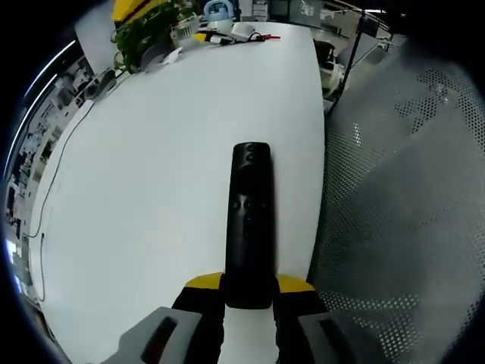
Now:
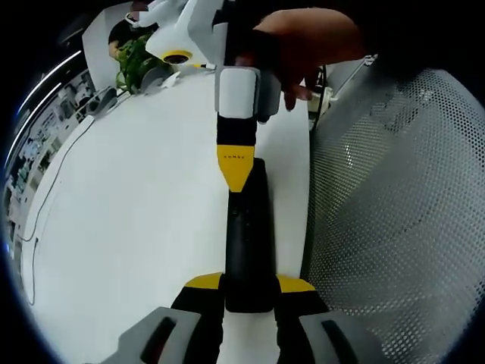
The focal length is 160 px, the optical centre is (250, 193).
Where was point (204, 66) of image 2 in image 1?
[208, 39]
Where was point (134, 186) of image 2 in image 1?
[137, 173]
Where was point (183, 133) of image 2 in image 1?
[187, 111]
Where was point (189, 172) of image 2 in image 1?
[194, 155]
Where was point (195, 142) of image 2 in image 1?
[201, 122]
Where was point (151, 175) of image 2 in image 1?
[154, 160]
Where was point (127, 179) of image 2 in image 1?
[129, 165]
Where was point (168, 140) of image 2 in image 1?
[171, 120]
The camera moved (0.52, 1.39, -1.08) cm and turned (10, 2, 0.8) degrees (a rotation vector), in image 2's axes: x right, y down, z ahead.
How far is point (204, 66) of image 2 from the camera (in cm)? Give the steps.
Same point in image 1: (208, 39)
Lens distortion: too large to triangulate
Depth ~ 40.5 cm
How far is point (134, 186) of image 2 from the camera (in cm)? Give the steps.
Same point in image 1: (137, 173)
Lens distortion: too large to triangulate
Depth ~ 17.2 cm
